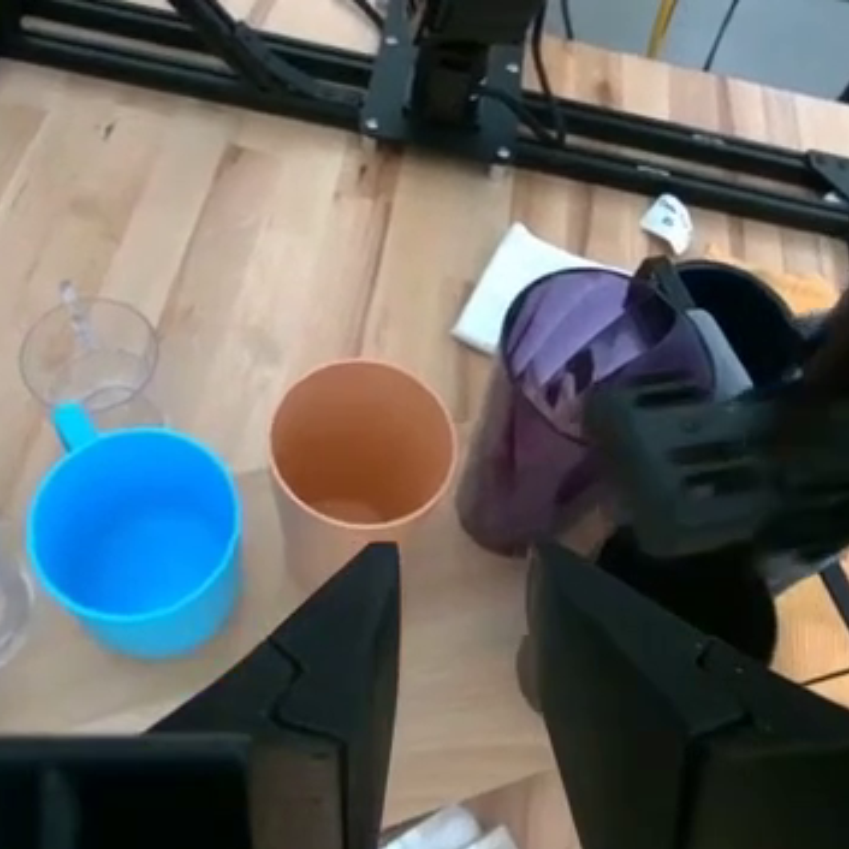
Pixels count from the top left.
Query: If a person nudged the ribbed orange cup at (361, 434) into line with the gripper, toward which side of the image would they nudge it? Format: JSON
Result: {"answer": "right"}
Query: If the gripper stays put, does the purple tumbler at (595, 328) need to shift left to align with it? Format: JSON
Result: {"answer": true}
